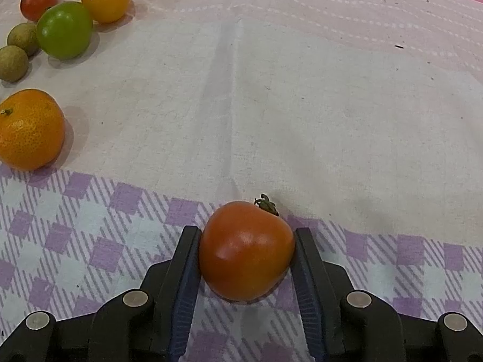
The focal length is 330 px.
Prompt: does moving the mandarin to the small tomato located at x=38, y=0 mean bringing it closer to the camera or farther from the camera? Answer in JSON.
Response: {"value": "farther"}

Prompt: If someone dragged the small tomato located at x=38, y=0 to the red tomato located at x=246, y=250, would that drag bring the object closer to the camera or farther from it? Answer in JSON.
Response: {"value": "closer"}

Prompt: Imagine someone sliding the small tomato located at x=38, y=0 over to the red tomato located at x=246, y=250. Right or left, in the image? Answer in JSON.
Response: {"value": "right"}

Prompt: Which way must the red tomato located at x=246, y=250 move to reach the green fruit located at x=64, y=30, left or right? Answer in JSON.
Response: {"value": "left"}

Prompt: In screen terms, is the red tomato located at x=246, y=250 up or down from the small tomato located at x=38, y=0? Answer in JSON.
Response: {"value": "down"}

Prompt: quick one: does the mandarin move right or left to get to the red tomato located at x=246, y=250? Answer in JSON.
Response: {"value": "right"}

